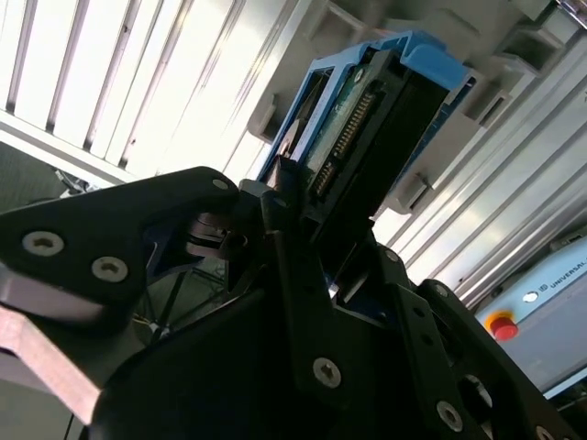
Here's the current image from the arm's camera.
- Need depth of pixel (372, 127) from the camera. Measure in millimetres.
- 107 millimetres.
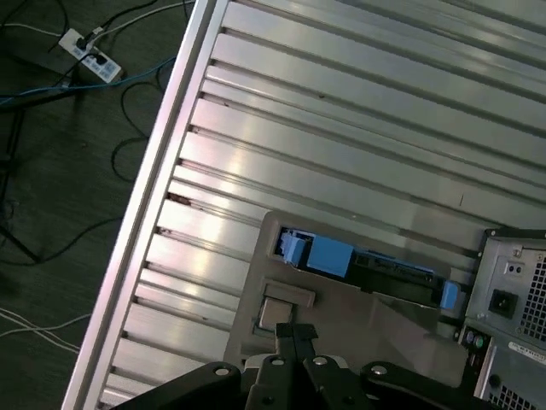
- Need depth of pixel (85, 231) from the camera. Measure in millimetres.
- 1194 millimetres.
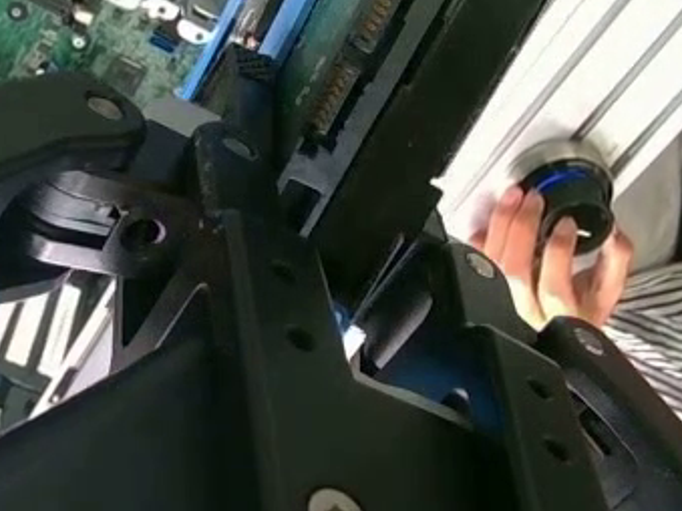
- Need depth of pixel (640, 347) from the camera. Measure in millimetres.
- 959 millimetres.
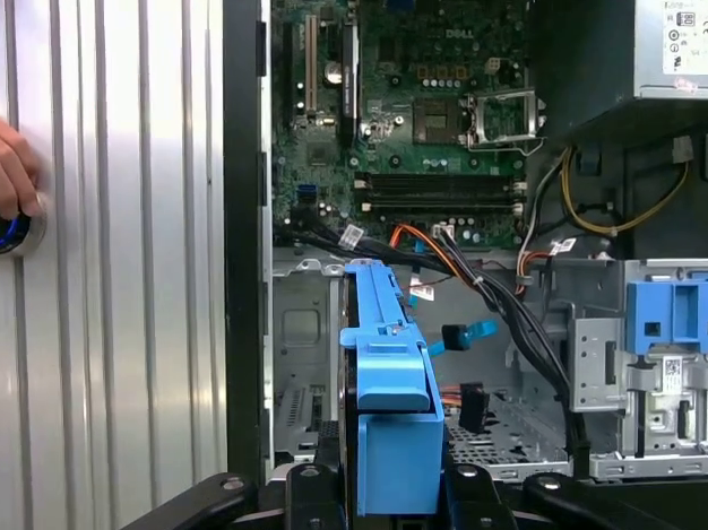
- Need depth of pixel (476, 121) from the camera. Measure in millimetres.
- 416 millimetres.
